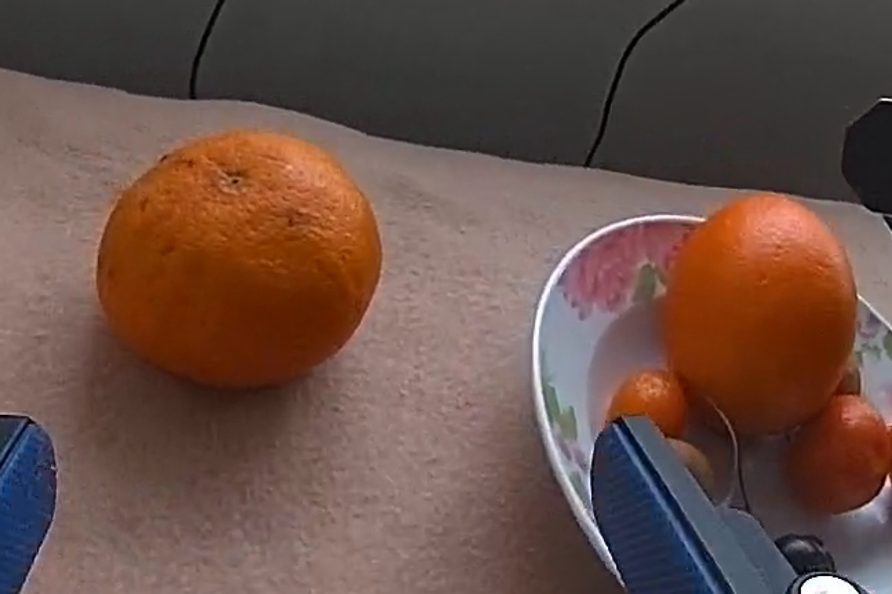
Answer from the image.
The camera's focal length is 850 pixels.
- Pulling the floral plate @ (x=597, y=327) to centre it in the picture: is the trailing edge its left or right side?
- Right
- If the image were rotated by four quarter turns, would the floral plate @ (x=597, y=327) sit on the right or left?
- Right
